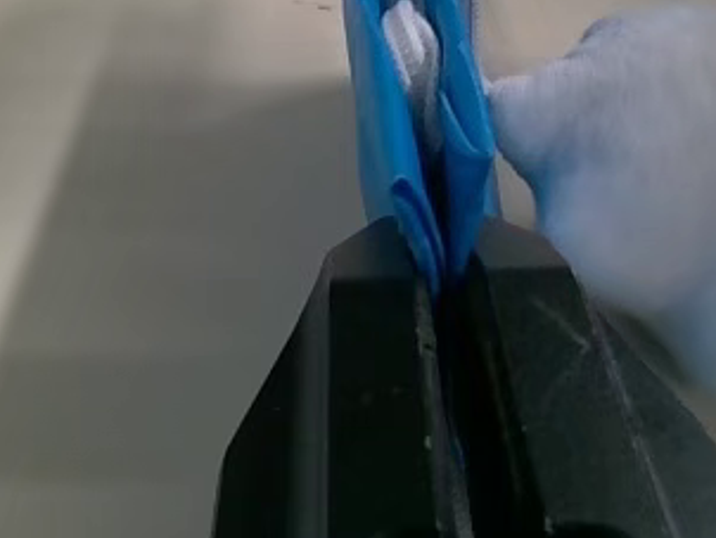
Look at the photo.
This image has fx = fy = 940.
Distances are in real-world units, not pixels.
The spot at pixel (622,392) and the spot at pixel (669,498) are 0.3 in apart.
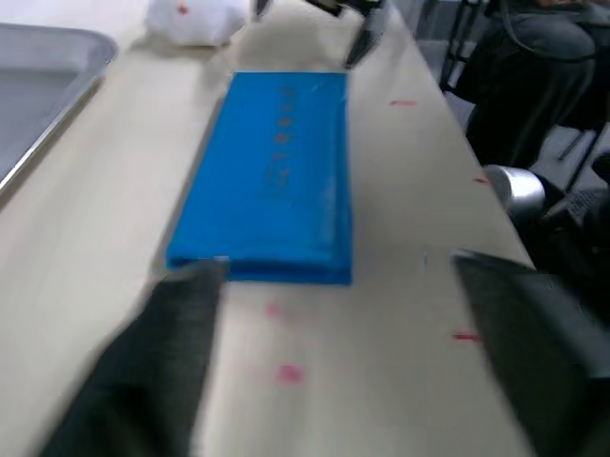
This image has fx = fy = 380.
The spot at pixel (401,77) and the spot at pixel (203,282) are 11.7 in apart.
